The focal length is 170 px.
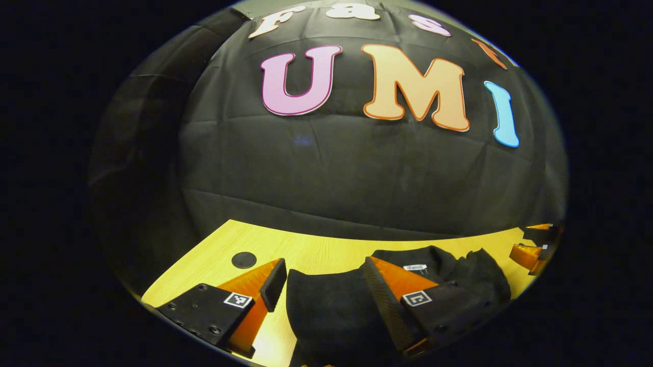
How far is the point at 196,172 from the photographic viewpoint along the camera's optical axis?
0.506 m

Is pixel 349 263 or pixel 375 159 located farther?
pixel 375 159

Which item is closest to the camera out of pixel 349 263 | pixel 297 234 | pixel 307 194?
pixel 349 263

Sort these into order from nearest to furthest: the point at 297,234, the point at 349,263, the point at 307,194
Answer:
the point at 349,263, the point at 297,234, the point at 307,194

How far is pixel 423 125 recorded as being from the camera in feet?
1.129

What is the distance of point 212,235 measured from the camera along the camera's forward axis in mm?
290

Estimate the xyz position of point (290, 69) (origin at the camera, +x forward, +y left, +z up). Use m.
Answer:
(0.393, 0.119, 0.436)

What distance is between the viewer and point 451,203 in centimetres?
36.4

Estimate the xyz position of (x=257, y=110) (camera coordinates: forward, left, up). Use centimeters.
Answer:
(45.0, 22.8, 28.1)

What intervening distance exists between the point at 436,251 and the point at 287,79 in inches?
26.46

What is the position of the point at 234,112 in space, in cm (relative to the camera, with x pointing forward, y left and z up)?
(46.6, 33.5, 30.1)

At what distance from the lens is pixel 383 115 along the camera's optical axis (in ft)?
1.206

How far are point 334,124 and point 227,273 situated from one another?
45.7 cm

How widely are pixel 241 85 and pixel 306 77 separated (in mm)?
273

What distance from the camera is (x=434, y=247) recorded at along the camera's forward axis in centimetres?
26.8

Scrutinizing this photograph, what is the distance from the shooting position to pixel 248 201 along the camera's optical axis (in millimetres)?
524

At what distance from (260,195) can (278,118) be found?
290 mm

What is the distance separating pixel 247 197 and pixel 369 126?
1.525 ft

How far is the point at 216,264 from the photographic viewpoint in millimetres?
213

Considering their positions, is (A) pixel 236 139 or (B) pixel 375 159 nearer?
(B) pixel 375 159

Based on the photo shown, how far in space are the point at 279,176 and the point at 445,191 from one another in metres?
0.494

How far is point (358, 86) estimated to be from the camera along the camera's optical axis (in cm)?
36.1

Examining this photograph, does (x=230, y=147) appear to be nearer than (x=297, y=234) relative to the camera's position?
No
